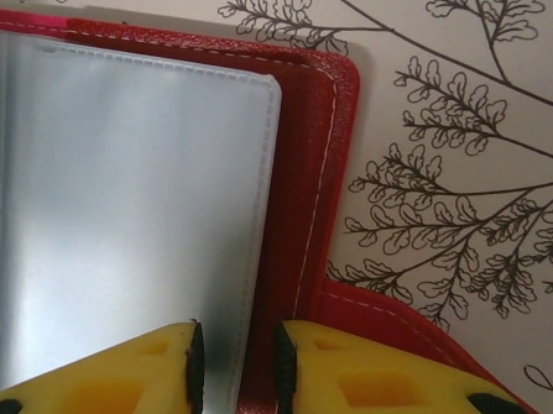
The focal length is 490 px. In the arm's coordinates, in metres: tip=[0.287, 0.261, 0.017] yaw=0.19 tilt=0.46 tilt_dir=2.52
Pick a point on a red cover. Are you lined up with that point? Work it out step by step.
Red cover: pixel (312, 184)
Spot straight below the gripper: (241, 342)
Gap right in the image ≈ 0.013 m
Gap up in the image ≈ 0.031 m
Image right, in the arm's axes = (cos(yaw), sin(yaw)) = (cos(0.19), sin(0.19)) = (0.982, 0.189)
Image up, in the arm's axes = (-sin(yaw), cos(yaw)) = (-0.189, 0.982)
Move = gap right · image right + gap up · image up = 0.013 · (0.982, 0.189) + 0.031 · (-0.189, 0.982) = (0.007, 0.033) m
Target = tip + move = (0.287, 0.261) + (0.007, 0.033) = (0.294, 0.294) m
Length of the move = √(0.007² + 0.033²) = 0.034 m
Lined up (within 0.02 m)? 0.034 ≥ 0.02, so no
